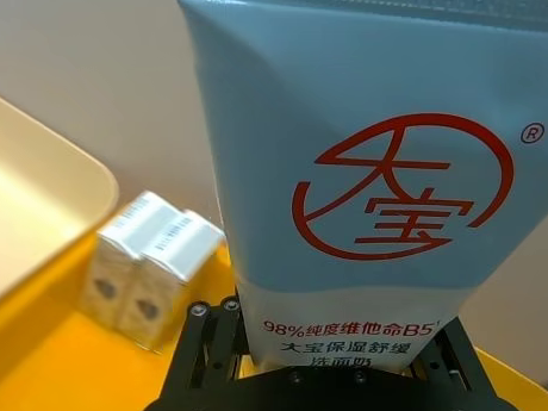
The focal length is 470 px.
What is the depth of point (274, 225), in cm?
8.4
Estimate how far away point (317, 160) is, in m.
0.073
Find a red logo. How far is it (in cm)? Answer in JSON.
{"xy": [425, 209], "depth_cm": 8.1}
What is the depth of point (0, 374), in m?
0.318
